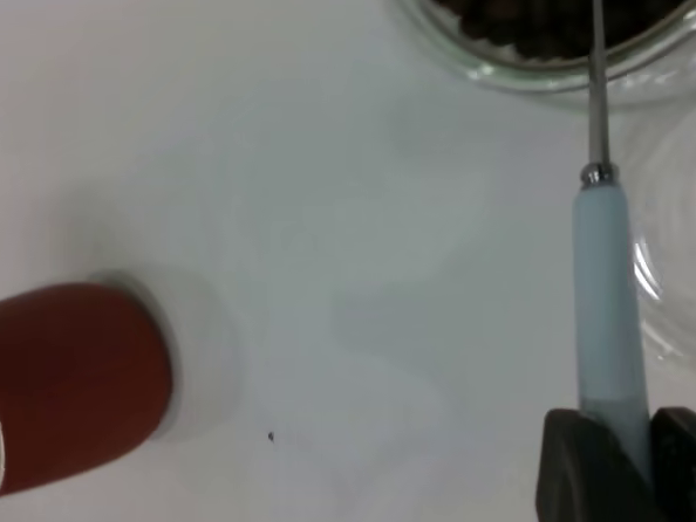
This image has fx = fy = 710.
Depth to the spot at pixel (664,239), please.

20.7 centimetres

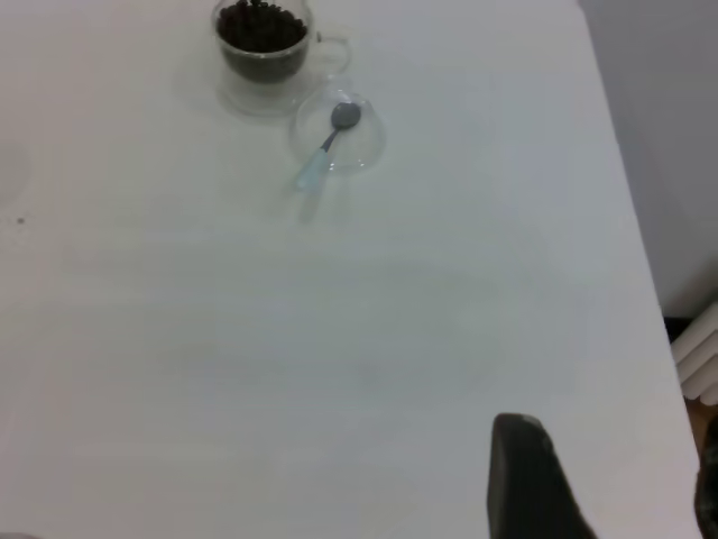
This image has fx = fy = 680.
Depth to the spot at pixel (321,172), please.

57.5 centimetres

